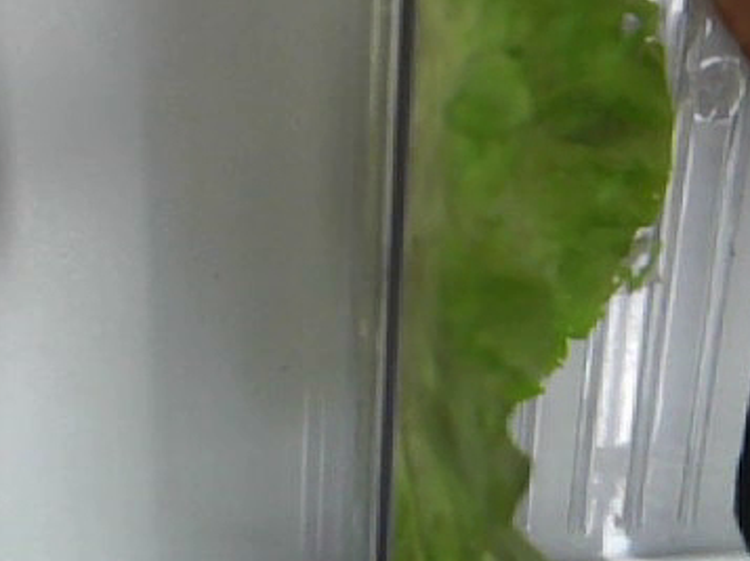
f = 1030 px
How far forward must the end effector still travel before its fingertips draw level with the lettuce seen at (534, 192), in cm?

About 5.3 cm

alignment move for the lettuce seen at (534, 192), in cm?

Right by 3.4 cm, then up by 0.9 cm

